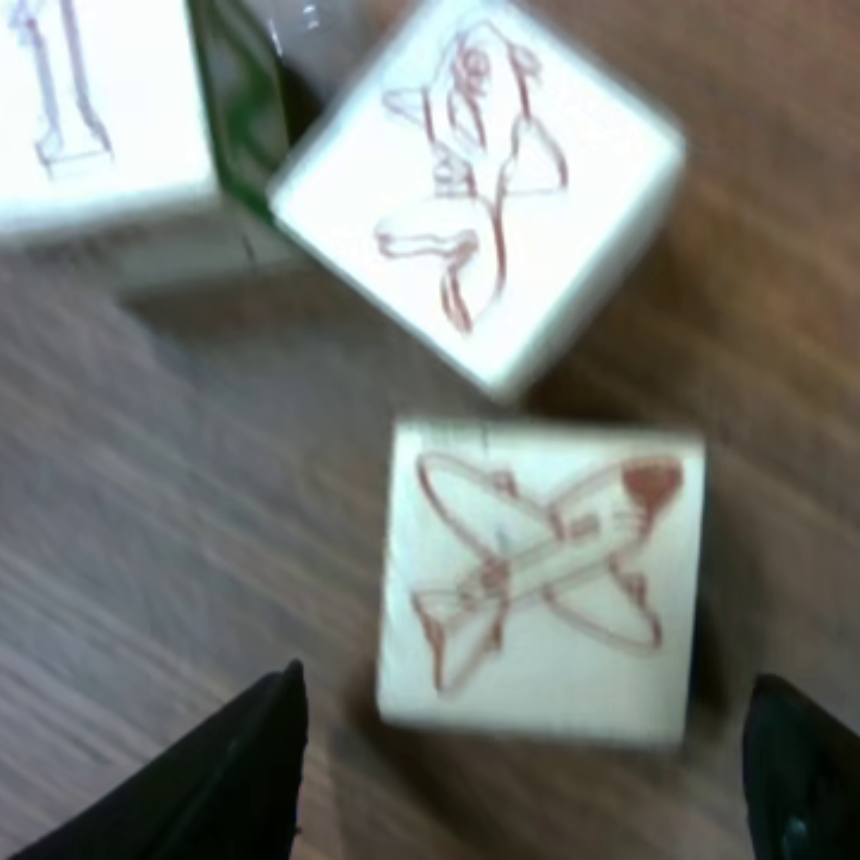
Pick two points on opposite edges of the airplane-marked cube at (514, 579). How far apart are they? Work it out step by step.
Real size ~ 3.2 cm
Opposite edges: (384, 570), (699, 593)
Size in pixels = sqrt((699 - 384)**2 + (593 - 570)**2) = 316 px
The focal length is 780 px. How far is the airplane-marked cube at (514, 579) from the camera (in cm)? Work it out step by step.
Distance = focal length * real size / size in pixels = 780 * 3.2 / 316 = 7.9 cm
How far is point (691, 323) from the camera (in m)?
0.104
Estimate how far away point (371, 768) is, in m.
0.106
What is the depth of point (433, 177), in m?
0.074
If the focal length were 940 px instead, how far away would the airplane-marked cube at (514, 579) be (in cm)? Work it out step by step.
Distance = focal length * real size / size in pixels = 940 * 3.2 / 316 = 9.5 cm
